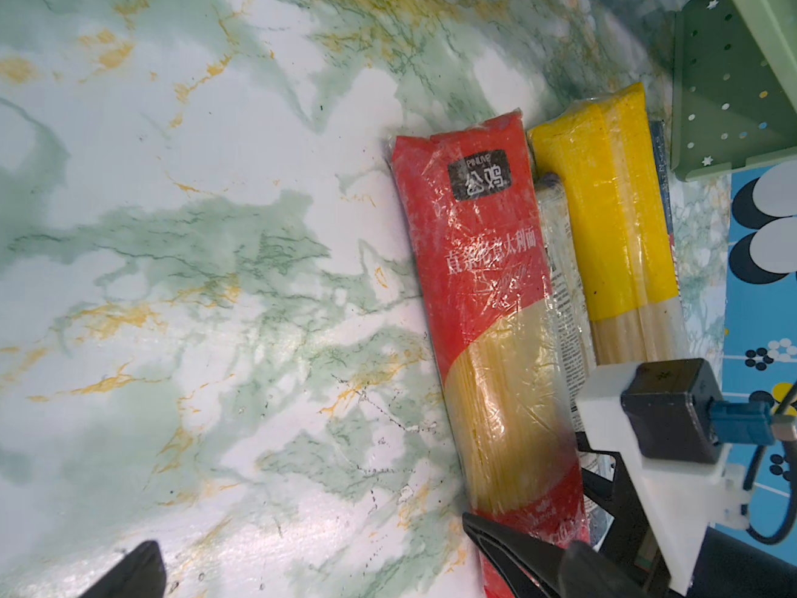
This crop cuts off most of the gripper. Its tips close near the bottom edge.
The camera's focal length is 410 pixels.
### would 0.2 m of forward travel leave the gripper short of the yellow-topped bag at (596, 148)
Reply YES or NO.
YES.

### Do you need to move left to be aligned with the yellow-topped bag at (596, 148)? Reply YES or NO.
NO.

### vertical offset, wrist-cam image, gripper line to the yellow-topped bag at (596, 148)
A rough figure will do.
Up 0.06 m.

